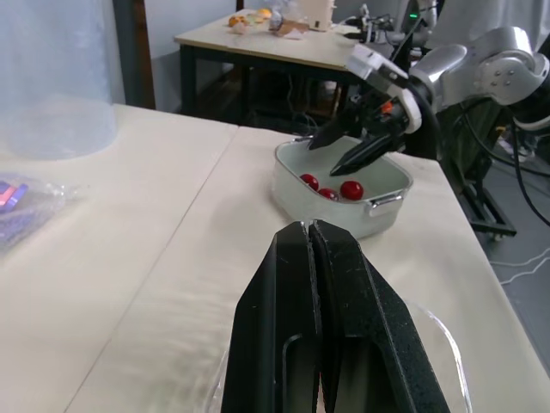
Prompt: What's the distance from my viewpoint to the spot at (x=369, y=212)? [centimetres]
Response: It's 36.6 centimetres away.

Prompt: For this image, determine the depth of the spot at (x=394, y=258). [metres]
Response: About 0.397 metres from the camera.

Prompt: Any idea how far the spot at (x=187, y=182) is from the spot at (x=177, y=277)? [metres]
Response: The distance is about 0.178 metres.

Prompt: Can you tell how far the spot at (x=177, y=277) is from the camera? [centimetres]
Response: Roughly 34.2 centimetres from the viewpoint.

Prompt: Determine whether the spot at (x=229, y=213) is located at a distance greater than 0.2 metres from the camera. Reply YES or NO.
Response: YES

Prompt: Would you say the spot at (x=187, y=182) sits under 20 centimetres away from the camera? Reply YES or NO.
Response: NO

